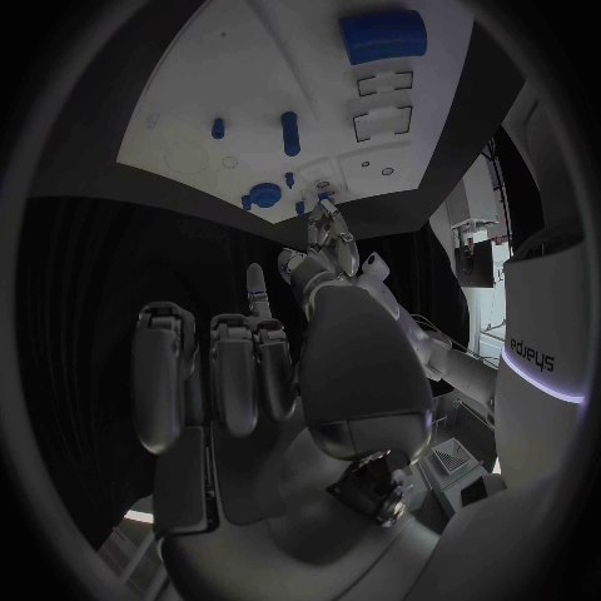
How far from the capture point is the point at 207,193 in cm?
26.9

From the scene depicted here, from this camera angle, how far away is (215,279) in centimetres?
76.4

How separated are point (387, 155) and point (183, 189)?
1.132 feet

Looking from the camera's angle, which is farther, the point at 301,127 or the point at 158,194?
the point at 158,194

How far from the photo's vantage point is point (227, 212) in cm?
36.0

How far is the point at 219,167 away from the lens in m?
0.207

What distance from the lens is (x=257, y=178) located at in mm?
255

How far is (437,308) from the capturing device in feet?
3.672

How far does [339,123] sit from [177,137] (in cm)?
19.7

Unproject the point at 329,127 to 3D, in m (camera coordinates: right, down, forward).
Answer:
(0.041, -0.173, 0.165)

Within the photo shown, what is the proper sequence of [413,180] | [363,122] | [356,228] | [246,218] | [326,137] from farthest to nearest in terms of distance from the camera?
[356,228] > [246,218] > [413,180] > [326,137] > [363,122]

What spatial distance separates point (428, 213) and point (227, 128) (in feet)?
1.926

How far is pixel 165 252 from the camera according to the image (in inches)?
22.59

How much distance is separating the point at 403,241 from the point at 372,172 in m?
1.260

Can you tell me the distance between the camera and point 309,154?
0.214 metres

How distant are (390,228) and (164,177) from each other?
0.705 m

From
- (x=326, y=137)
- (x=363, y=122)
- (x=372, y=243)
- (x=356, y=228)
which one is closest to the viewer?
(x=363, y=122)

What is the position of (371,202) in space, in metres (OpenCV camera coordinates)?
(0.191, -0.201, 0.380)

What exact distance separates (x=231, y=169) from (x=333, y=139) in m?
0.156

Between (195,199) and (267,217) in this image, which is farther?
(267,217)

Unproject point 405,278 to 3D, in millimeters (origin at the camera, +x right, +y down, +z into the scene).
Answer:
(875, -136, 1191)

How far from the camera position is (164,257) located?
57.3 cm

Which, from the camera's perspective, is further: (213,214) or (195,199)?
(213,214)
